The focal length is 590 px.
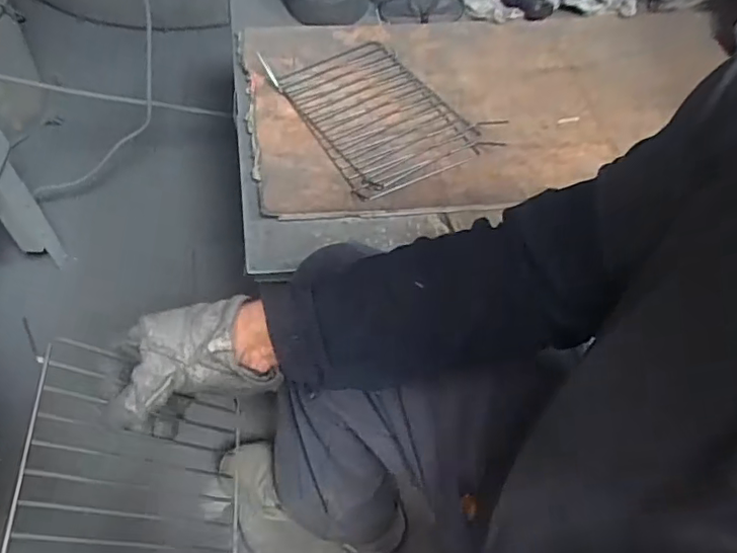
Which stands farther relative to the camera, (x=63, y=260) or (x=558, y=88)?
(x=63, y=260)

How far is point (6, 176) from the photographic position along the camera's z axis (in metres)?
0.96

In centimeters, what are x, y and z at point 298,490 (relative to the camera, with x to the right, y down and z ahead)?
(-10.2, 30.9, 83.8)

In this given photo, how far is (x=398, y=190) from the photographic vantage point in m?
0.76

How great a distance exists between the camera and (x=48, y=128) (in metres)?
1.31

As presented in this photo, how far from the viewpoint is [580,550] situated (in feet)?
1.07

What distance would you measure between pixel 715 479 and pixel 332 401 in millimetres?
392

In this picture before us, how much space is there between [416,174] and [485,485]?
0.40 meters

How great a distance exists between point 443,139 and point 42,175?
108.2 centimetres

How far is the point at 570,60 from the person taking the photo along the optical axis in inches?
37.84

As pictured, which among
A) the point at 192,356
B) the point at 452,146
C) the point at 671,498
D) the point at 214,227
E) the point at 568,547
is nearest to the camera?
the point at 671,498

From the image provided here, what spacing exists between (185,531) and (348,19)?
78.9cm

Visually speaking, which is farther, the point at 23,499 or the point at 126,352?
the point at 23,499

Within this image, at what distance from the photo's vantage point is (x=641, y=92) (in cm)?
94.8

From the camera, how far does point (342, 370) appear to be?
0.50m

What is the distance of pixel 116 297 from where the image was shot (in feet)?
4.06

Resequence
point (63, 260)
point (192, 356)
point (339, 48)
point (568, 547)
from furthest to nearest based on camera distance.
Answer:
point (63, 260) > point (339, 48) > point (192, 356) > point (568, 547)

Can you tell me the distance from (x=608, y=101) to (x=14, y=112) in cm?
121.1

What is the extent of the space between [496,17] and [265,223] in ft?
1.88

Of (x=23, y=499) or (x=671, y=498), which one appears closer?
(x=671, y=498)

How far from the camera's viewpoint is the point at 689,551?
26.5cm

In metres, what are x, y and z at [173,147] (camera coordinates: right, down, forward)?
(-0.435, -0.288, 1.277)

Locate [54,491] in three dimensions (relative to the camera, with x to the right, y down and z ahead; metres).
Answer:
(-0.330, 0.226, 0.593)
